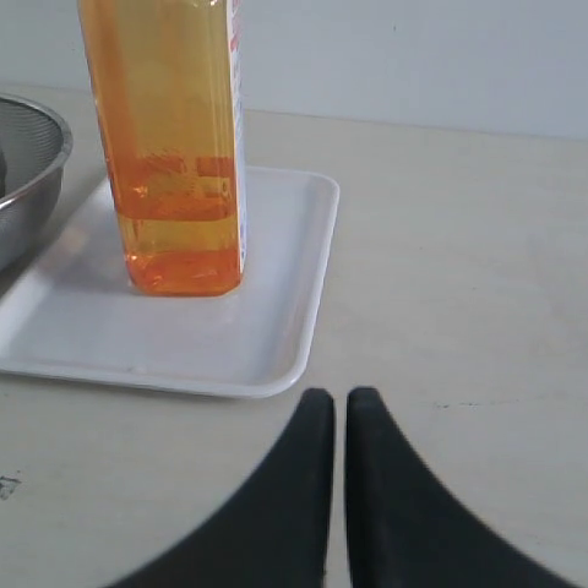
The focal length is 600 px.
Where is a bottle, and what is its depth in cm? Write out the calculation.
Location: (161, 55)
Edge pixels: (105, 149), (243, 145)
Size in the image = √((243 − 105)² + (149 − 145)²) = 138 px
Actual size ≈ 7.5 cm
Distance from the camera = focal length × actual size ÷ size in the image = 600 × 7.5 ÷ 138 = 32.6 cm
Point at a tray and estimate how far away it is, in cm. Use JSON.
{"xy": [74, 321], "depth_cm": 37.1}
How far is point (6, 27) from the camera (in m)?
0.637
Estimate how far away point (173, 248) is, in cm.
37.2
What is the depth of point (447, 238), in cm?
46.7
